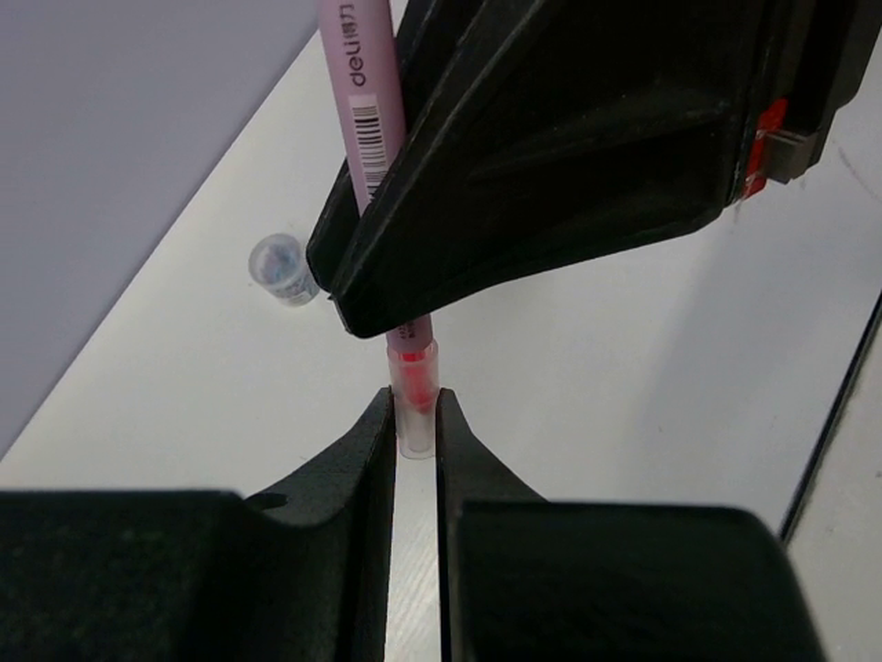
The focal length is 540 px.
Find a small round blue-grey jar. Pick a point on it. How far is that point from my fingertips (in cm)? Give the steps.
Where the fingertips would meet: pixel (417, 398), depth ≈ 14.9 cm
Small round blue-grey jar: pixel (283, 265), depth ≈ 53.7 cm
Forward = object depth - fingertip depth = 53.7 - 14.9 = 38.8 cm
Right of the fingertips ≈ -14.9 cm
Down from the fingertips ≈ -8.6 cm
Total distance = √(forward² + right² + down²) = √(38.8² + (-14.9)² + (-8.6)²) = 42.4 cm
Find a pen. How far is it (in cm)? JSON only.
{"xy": [356, 97], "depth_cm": 8.8}
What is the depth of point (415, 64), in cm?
10.0
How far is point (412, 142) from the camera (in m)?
0.093
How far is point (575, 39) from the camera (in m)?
0.086
